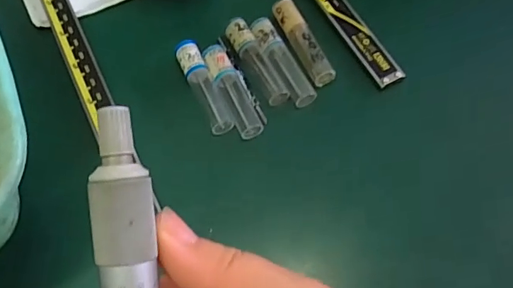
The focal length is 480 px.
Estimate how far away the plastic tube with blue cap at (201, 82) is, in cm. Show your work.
Edge pixels: (182, 41), (225, 133)
Physical span ≈ 5.6 cm
Span in pixels = √((225 - 182)² + (133 - 41)²) = 102 px
Depth = focal length · physical span / span in pixels = 480 · 5.6 / 102 = 26.4 cm
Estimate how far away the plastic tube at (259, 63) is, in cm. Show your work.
Edge pixels: (229, 21), (281, 104)
Physical span ≈ 5.5 cm
Span in pixels = √((281 - 229)² + (104 - 21)²) = 98 px
Depth = focal length · physical span / span in pixels = 480 · 5.5 / 98 = 26.9 cm
